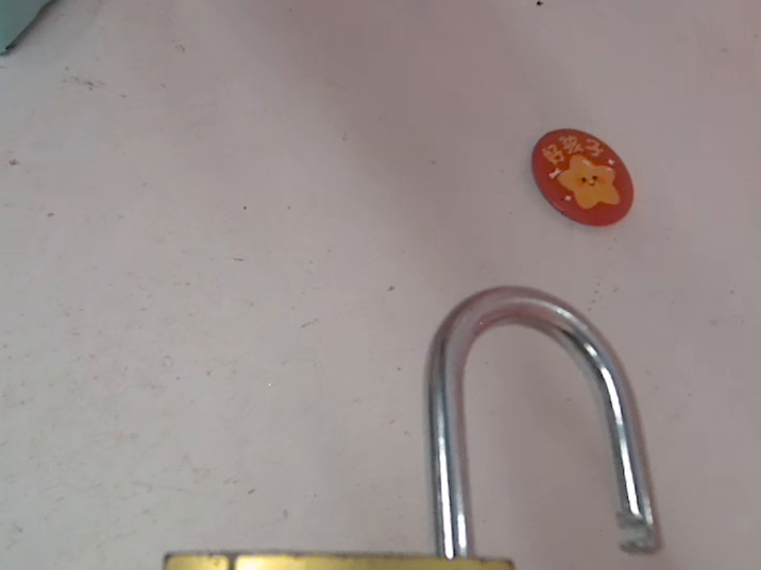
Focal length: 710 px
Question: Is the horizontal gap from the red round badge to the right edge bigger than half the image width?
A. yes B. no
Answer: B

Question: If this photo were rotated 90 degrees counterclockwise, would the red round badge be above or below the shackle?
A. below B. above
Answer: B

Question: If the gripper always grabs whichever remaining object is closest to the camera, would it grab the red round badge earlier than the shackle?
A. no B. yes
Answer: A

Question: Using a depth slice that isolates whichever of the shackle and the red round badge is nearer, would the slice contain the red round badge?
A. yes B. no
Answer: B

